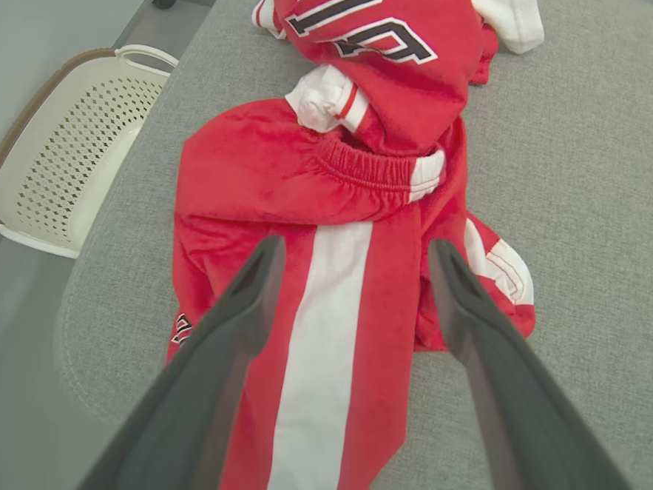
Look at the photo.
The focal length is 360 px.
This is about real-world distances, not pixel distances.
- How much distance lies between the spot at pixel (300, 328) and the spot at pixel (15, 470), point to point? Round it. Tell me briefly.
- Straight line: 52 cm.
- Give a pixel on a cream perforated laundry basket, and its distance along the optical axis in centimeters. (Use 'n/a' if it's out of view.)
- (72, 168), 55 cm
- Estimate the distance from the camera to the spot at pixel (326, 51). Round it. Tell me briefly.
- About 21 cm from the camera.
